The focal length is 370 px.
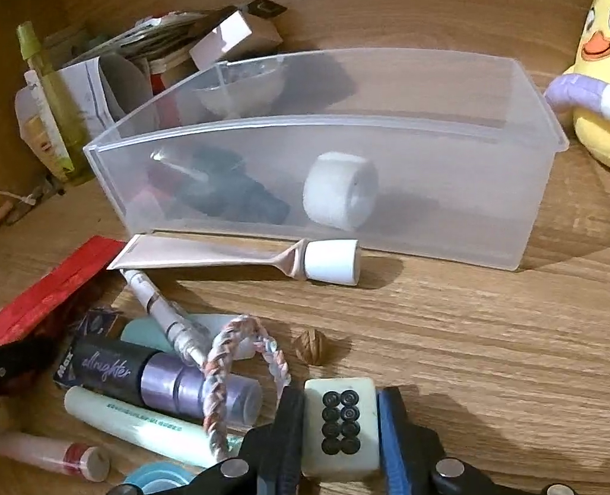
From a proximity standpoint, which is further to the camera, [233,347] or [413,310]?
[413,310]

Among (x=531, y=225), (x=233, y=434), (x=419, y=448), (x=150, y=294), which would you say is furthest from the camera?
(x=150, y=294)

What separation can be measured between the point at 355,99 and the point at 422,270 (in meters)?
0.178

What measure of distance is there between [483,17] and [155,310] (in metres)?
0.377

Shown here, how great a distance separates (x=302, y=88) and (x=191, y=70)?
0.498 ft

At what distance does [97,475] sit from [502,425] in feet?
0.535

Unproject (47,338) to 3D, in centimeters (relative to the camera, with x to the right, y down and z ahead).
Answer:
(-15.1, 4.5, 17.0)

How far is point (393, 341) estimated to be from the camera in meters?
0.146

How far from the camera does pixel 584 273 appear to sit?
0.495 feet

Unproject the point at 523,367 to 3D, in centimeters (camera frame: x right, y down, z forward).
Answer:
(8.8, 4.6, 12.2)

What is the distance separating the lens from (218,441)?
10.4cm

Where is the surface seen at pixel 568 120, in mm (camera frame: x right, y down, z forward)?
(228, -127, 253)

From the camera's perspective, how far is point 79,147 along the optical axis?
361 mm

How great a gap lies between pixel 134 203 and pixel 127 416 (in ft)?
0.492

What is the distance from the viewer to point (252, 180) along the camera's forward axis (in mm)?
185

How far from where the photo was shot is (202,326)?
14.6 centimetres

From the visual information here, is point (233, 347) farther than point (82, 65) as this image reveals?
No

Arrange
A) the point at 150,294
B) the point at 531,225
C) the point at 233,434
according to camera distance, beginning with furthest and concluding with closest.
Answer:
the point at 150,294 → the point at 531,225 → the point at 233,434

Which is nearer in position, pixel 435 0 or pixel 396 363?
pixel 396 363

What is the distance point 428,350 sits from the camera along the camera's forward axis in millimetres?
139

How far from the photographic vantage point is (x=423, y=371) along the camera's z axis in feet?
0.432

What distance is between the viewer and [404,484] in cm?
6.4
